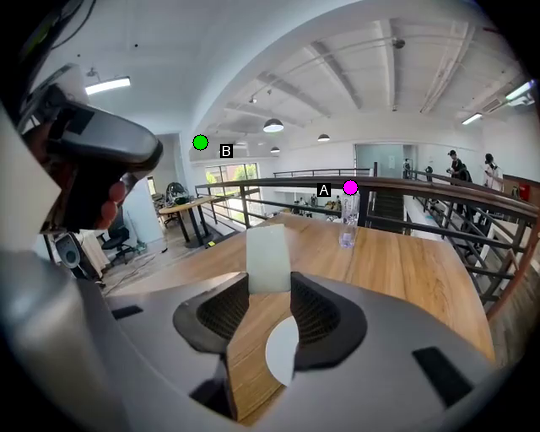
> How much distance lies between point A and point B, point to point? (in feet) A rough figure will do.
~20ft
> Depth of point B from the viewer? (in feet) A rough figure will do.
~15ft
